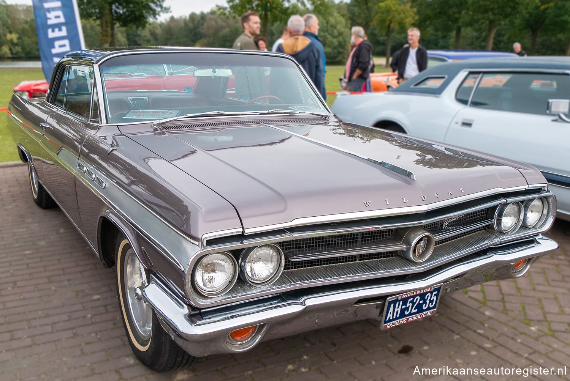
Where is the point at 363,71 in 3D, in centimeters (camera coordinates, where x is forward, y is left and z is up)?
(779, -130, 197)

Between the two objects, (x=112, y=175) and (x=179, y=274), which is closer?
(x=179, y=274)

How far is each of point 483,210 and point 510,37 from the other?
36.8m

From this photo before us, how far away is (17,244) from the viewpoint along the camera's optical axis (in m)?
4.24

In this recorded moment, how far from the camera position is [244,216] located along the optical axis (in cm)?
189

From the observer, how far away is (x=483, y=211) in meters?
2.71

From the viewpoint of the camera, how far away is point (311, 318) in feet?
6.92

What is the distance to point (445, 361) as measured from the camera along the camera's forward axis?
2715 mm

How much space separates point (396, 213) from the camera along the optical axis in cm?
219

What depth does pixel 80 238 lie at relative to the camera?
14.4 ft

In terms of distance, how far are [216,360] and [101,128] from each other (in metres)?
1.59

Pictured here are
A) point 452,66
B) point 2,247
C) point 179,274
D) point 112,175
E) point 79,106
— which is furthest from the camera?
point 452,66

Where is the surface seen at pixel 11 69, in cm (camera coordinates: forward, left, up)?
(2981, 1731, 768)

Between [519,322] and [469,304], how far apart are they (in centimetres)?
34

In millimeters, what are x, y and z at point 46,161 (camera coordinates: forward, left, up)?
(3906, 1976, 244)

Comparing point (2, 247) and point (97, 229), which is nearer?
point (97, 229)

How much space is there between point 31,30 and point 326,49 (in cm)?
3581

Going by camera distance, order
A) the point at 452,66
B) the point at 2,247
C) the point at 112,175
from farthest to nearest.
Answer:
1. the point at 452,66
2. the point at 2,247
3. the point at 112,175

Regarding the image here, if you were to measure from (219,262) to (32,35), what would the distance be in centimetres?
6070

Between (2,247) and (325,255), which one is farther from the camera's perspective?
(2,247)

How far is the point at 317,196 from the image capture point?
6.86 feet

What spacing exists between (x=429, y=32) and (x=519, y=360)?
59916 millimetres

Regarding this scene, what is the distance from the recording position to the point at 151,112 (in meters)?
3.12
